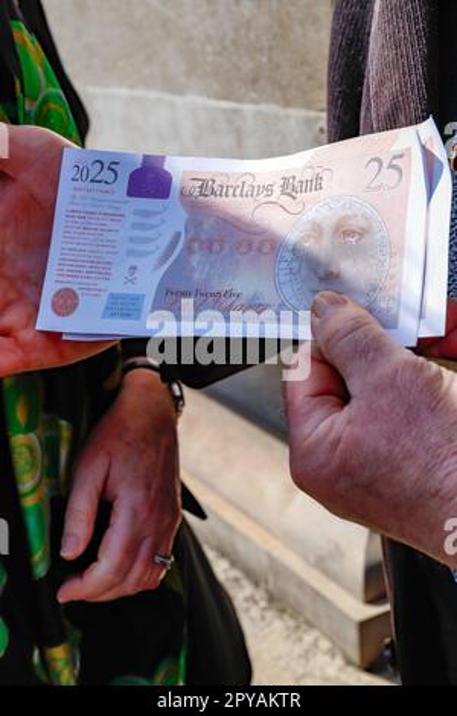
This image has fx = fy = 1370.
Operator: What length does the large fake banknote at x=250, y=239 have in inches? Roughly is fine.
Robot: Roughly 7 inches.
